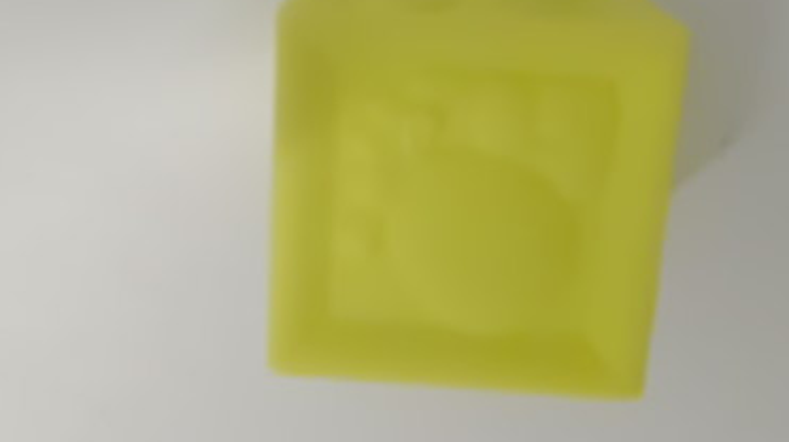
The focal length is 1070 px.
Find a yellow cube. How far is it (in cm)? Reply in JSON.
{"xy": [477, 122], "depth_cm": 14.2}
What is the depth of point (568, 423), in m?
0.214
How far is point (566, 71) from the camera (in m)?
0.140
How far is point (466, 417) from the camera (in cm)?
21.4
